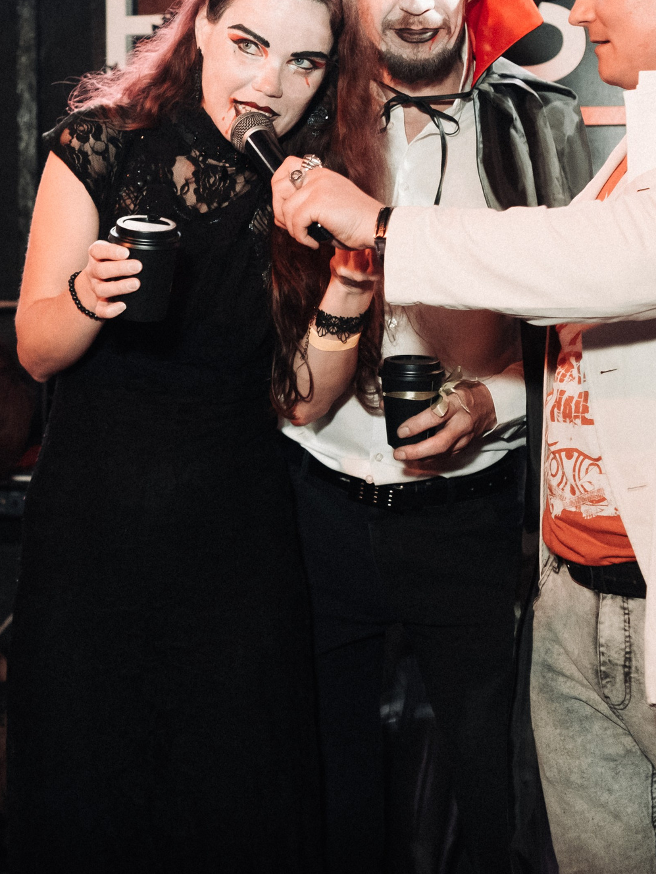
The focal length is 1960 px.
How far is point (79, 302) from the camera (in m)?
2.14
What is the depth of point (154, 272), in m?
2.09
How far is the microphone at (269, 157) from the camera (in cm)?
209.0
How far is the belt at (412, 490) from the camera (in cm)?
248.0
